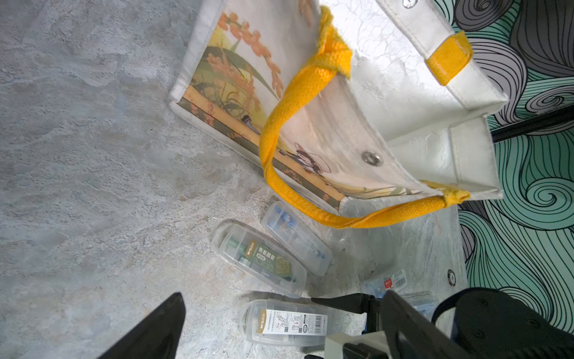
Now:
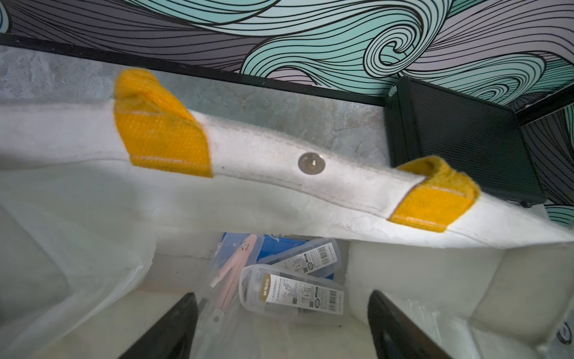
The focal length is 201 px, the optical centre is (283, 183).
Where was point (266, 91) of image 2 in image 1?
hidden
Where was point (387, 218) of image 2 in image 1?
[427, 59]
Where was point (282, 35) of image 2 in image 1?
out of view
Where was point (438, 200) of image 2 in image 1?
[454, 54]
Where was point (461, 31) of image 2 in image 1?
hidden
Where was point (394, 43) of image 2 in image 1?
hidden
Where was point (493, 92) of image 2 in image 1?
hidden
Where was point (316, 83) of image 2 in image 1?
hidden
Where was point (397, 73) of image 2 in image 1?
hidden
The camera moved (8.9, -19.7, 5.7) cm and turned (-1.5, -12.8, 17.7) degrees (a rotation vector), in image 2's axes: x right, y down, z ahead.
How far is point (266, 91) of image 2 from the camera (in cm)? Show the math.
In image 1: hidden, so can't triangulate
Depth ~ 37.1 cm
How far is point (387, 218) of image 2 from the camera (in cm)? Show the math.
In image 1: (427, 59)
Lens distortion: small, but non-square pixels can throw off triangulation
Depth ~ 12.0 cm
